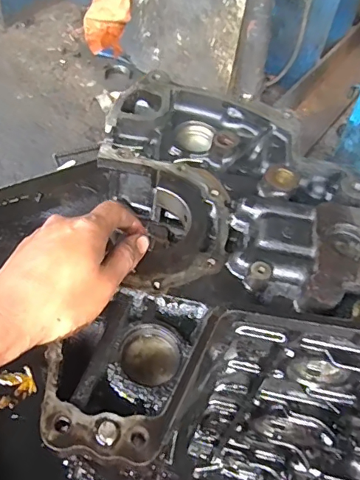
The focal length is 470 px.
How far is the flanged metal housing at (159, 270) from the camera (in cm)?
37.7
